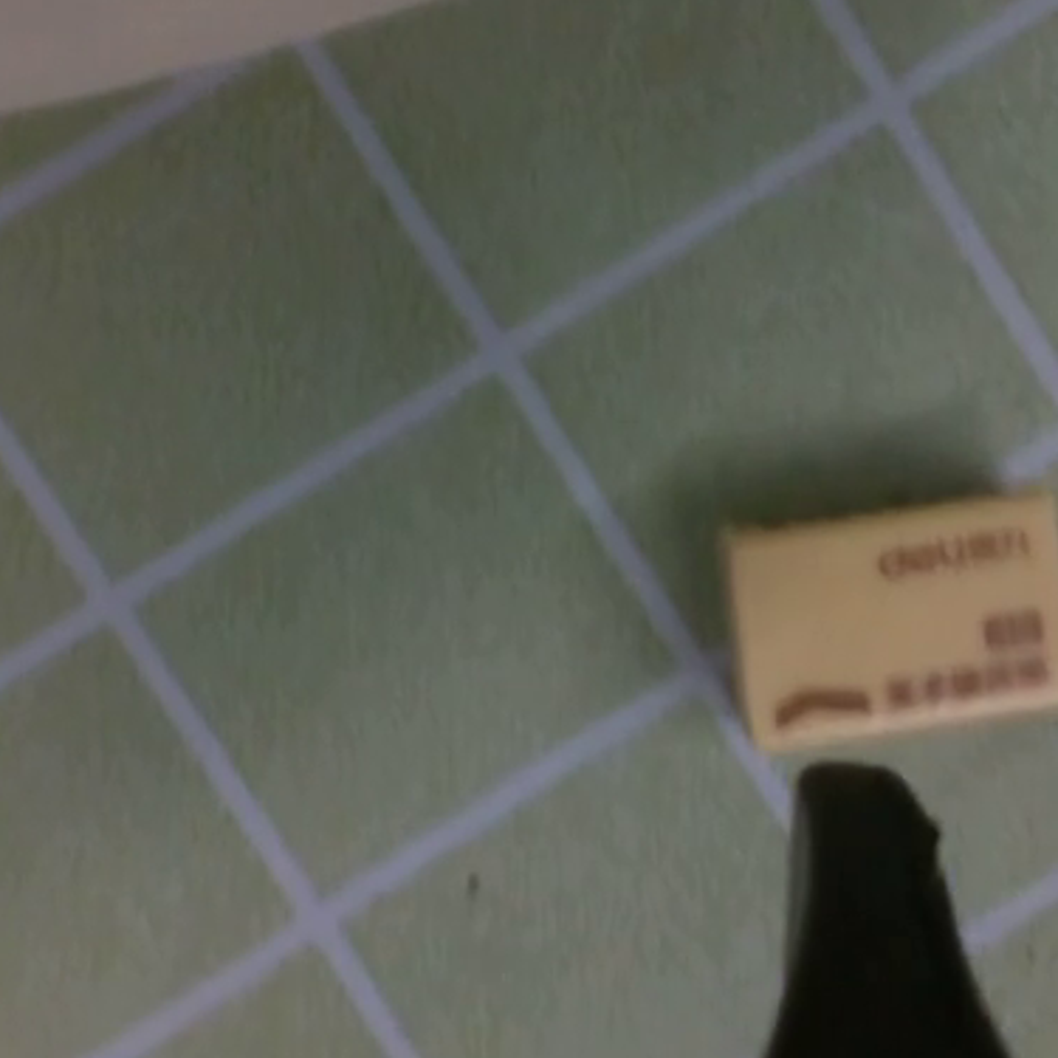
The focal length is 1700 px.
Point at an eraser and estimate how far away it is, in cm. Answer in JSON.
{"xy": [895, 619], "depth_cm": 18.7}
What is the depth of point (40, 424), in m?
0.19
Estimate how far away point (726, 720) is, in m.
0.20
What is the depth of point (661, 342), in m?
0.19
